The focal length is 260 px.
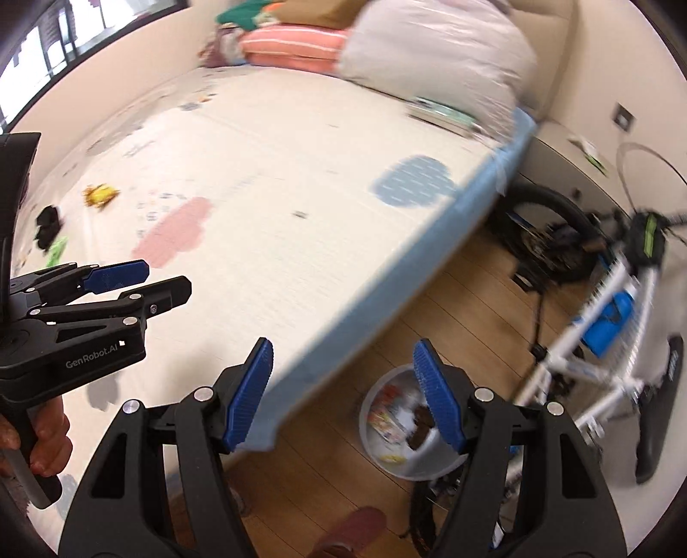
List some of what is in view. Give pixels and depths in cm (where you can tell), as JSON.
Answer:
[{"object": "slipper", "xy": [352, 532]}, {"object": "grey bin", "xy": [399, 429], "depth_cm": 59.3}, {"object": "wrapper", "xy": [99, 195]}]

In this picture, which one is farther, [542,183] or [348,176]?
[542,183]

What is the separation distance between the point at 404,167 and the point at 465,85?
0.925 ft

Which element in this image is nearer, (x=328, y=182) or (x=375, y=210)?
(x=375, y=210)

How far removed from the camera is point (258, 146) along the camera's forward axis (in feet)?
1.437

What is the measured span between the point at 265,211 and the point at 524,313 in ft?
2.921

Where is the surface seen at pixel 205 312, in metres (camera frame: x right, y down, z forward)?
(-0.157, 0.042, 0.273)

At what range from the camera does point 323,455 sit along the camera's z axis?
58.6 centimetres

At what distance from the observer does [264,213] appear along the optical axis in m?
0.346

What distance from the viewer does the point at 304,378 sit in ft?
1.012

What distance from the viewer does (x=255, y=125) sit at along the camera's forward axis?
1.593ft

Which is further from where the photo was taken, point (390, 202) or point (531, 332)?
point (531, 332)

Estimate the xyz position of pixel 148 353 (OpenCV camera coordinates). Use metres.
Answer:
(-0.230, 0.092, 0.243)

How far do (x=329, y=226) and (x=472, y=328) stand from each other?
0.644m

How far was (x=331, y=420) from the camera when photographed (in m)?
0.636

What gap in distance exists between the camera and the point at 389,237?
316mm

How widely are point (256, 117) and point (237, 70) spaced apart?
66.8 centimetres

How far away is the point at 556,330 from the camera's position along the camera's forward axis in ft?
2.381
